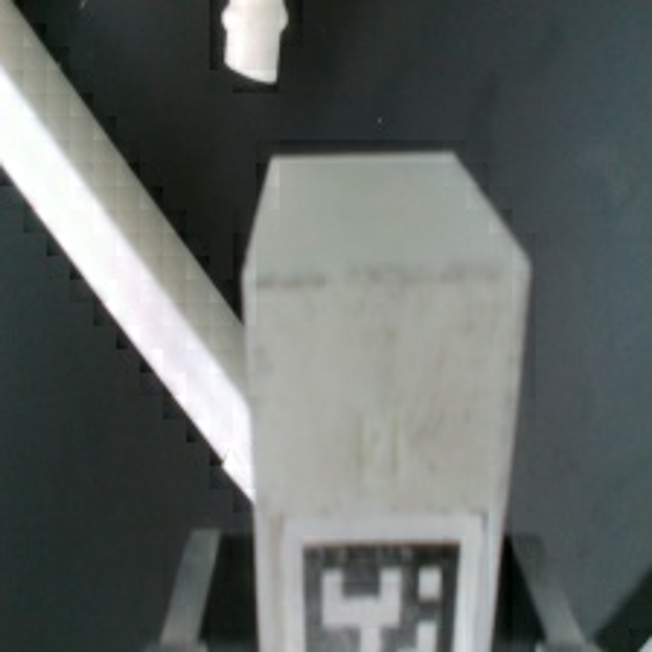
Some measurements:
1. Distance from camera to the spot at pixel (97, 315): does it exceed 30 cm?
no
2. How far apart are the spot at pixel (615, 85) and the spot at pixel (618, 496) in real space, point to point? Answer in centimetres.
10.8 cm
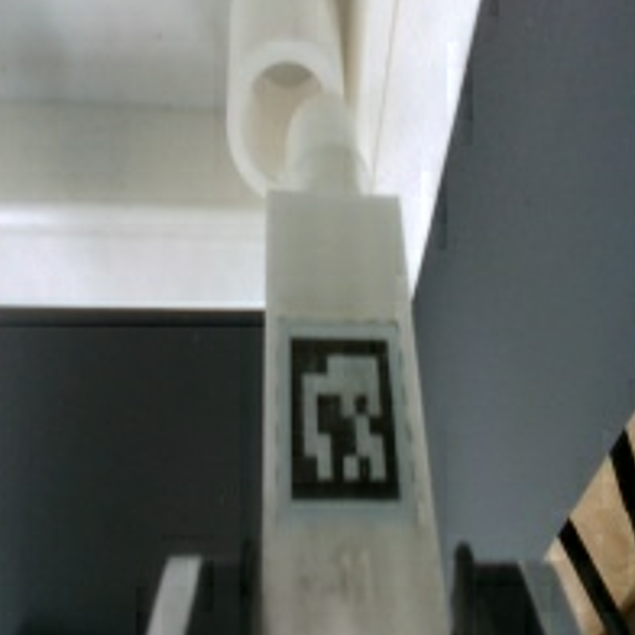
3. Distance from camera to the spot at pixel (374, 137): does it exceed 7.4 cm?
yes
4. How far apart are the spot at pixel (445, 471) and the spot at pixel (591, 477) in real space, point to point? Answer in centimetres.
9.9 cm
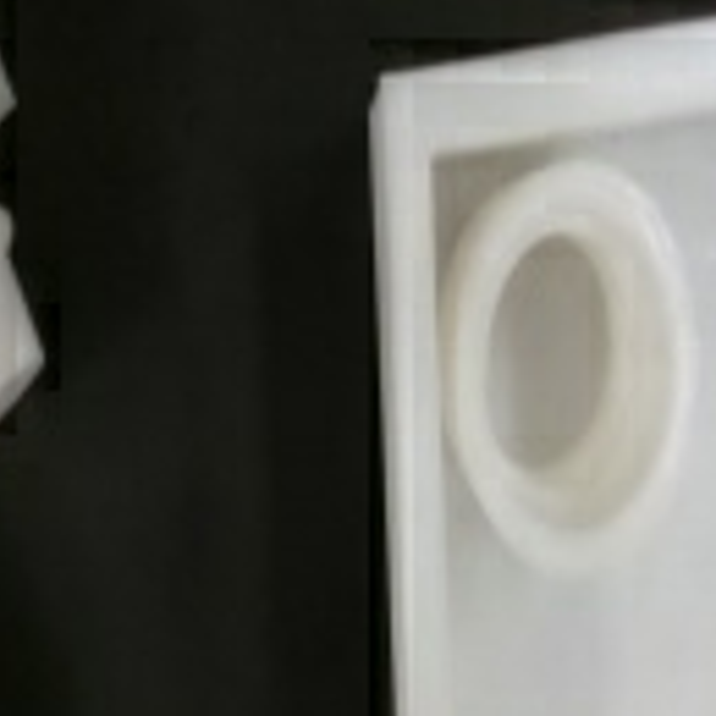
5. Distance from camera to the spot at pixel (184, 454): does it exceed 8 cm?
yes
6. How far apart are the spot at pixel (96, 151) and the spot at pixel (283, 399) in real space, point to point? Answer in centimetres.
4.1 cm
